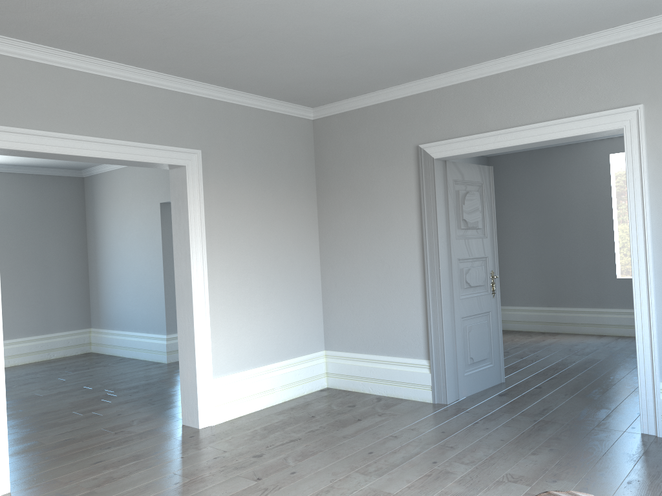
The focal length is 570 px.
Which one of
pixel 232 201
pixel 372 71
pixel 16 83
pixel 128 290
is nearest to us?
pixel 16 83

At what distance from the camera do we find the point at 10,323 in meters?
7.82

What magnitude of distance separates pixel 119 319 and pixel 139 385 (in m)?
2.29

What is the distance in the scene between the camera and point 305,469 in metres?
3.54

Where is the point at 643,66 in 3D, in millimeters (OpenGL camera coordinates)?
(2080, 1186, -3815)

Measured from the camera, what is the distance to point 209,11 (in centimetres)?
327

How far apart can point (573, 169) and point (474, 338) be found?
13.2 feet

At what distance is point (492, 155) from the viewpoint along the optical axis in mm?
8741

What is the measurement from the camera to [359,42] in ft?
12.7

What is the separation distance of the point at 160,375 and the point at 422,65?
452 centimetres

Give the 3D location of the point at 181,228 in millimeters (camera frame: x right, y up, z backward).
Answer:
(-1186, 122, -4562)

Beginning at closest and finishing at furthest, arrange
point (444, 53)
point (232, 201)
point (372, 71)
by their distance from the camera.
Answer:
point (444, 53)
point (372, 71)
point (232, 201)

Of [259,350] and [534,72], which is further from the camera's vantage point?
[259,350]

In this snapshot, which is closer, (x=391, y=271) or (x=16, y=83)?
(x=16, y=83)

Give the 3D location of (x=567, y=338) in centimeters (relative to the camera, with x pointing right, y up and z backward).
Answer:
(316, -126, -768)

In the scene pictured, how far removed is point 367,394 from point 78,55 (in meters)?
3.62

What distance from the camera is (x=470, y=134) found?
15.2 feet

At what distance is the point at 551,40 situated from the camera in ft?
13.2

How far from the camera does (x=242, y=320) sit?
4.89m

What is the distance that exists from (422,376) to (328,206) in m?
1.84

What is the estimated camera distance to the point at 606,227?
25.4 feet

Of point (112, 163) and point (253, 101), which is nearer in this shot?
point (112, 163)

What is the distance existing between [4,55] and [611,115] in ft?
13.0
